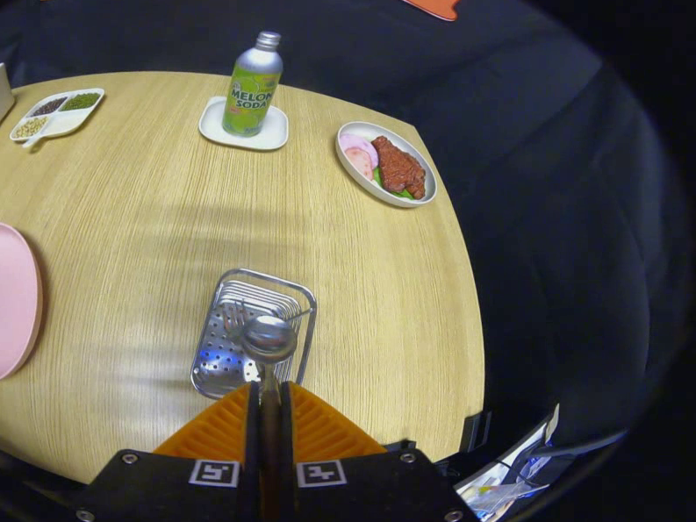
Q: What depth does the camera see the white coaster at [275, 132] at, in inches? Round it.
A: 16 in
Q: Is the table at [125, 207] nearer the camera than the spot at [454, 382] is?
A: Yes
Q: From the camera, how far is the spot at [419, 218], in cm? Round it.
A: 46 cm
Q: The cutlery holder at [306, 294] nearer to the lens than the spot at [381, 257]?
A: Yes
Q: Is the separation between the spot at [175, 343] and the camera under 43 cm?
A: Yes
